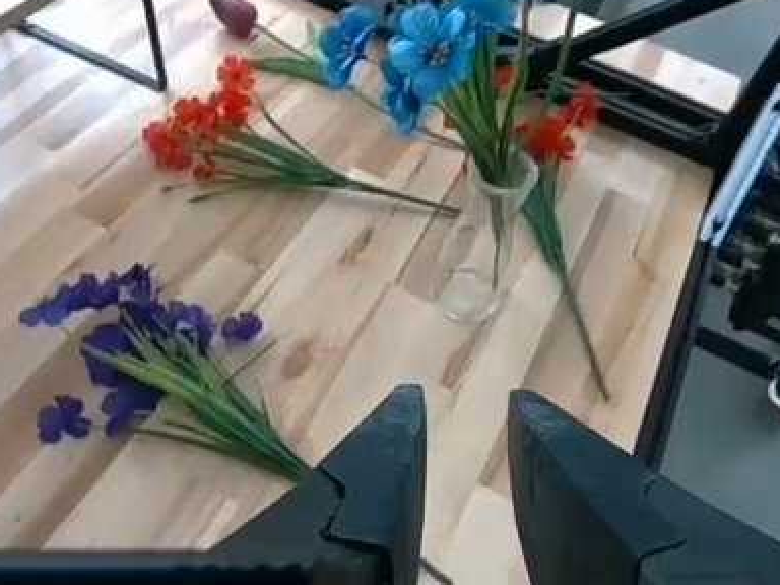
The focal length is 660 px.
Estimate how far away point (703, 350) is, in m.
1.62
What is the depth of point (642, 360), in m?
0.53
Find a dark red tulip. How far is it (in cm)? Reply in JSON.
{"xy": [236, 11], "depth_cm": 67.6}
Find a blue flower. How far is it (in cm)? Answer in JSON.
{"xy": [431, 47], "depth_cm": 32.1}
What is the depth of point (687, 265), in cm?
60.1
